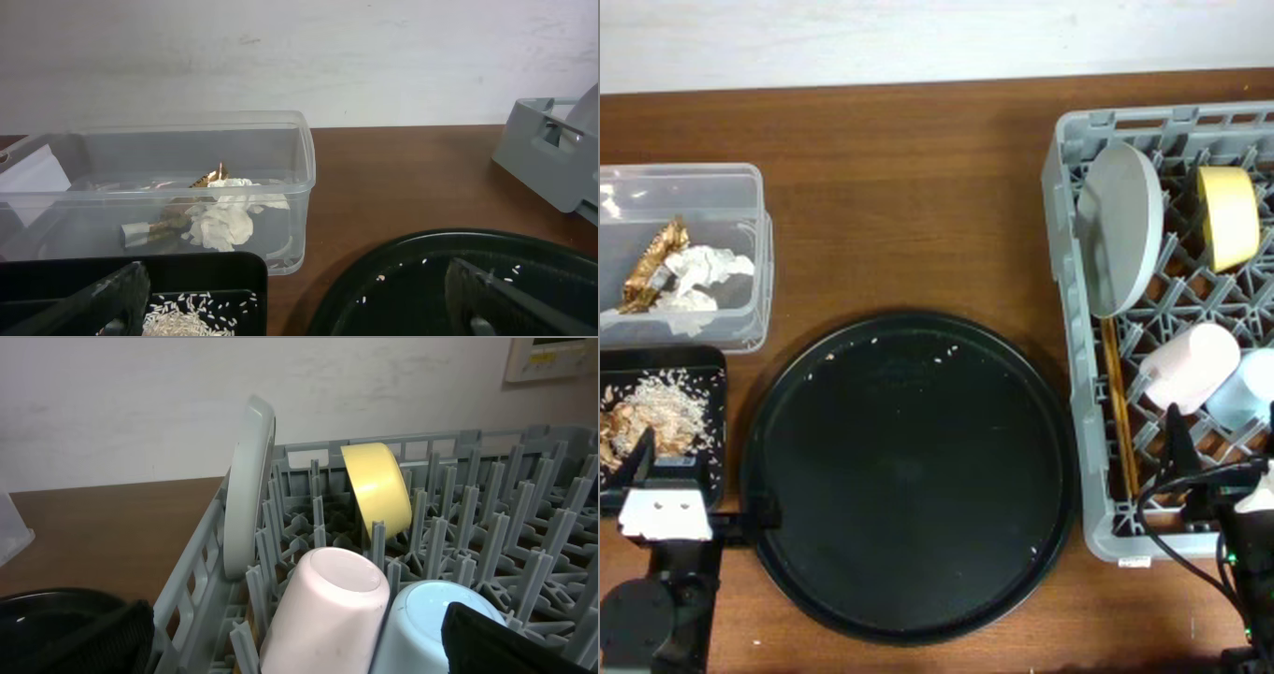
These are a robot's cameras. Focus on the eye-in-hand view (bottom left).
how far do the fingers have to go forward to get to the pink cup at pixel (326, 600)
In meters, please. 0.062 meters.
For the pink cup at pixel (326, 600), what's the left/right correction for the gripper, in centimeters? Right by 1.7 centimeters.
